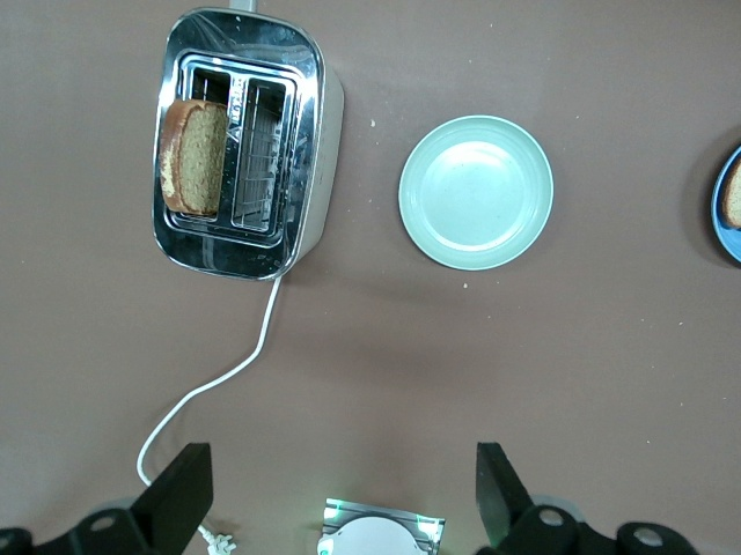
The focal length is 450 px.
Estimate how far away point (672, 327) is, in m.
0.64
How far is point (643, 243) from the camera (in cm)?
61.0
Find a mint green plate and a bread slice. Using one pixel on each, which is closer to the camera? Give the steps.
Mint green plate: at (477, 178), depth: about 59.2 cm
Bread slice: at (193, 127), depth: about 39.7 cm
Depths: 39.7 < 59.2
Closer: bread slice
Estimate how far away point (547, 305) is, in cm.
63.7
